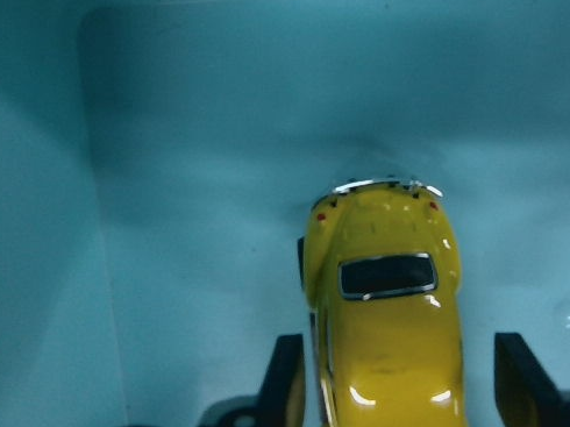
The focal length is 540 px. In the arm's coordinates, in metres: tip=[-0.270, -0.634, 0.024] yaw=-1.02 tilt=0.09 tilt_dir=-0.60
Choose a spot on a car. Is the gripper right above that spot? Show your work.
Car: at (380, 269)
Where the gripper would land: (398, 362)
Gap right in the image ≈ -0.006 m
Gap up in the image ≈ 0.031 m
Image right, in the arm's axes = (cos(yaw), sin(yaw)) = (cos(-1.02), sin(-1.02)) = (0.523, -0.852)
Image up, in the arm's axes = (-sin(yaw), cos(yaw)) = (0.852, 0.523)
Move = gap right × image right + gap up × image up = -0.006 × (0.523, -0.852) + 0.031 × (0.852, 0.523) = (0.023, 0.021) m
Goal = tip + move = (-0.270, -0.634) + (0.023, 0.021) = (-0.247, -0.613) m
Distance to move = √(0.023² + 0.021²) = 0.031 m
Lined up (within 0.02 m)? 0.031 ≥ 0.02, so no
